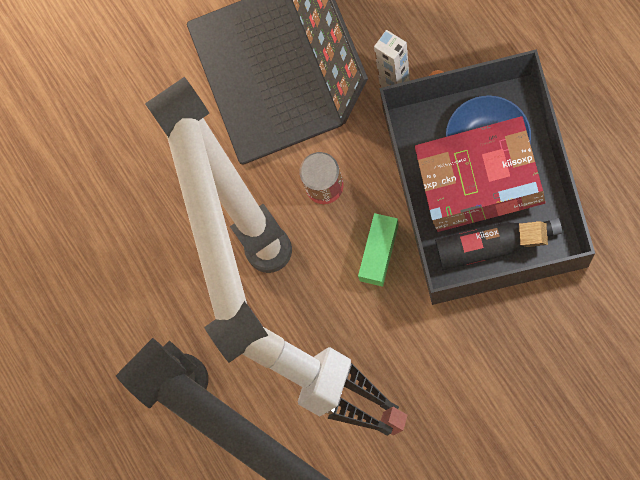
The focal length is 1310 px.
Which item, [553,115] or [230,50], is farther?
[230,50]

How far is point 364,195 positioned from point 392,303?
0.716 feet

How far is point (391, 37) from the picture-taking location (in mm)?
2361

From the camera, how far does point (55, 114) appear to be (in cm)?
261.6

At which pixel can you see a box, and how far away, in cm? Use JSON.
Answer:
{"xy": [479, 174], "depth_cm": 238.0}

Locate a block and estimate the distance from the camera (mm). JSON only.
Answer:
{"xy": [378, 249], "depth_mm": 2439}

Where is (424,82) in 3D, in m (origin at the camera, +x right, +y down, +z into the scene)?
(0.196, -0.295, 2.444)

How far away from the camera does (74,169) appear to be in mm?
2585

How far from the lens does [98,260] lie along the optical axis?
2.537 meters

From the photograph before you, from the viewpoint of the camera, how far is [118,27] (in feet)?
8.683

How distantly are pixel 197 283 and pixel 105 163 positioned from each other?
31.0 centimetres

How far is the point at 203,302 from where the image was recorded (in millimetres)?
2498

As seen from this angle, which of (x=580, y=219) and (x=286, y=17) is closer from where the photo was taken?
(x=580, y=219)

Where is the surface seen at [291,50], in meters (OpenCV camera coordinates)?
(-0.056, -0.375, 2.586)

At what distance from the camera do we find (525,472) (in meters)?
2.367

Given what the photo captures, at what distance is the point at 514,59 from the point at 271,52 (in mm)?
485

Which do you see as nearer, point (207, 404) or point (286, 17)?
point (207, 404)

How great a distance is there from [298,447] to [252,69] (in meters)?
0.746

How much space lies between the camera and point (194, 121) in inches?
78.11
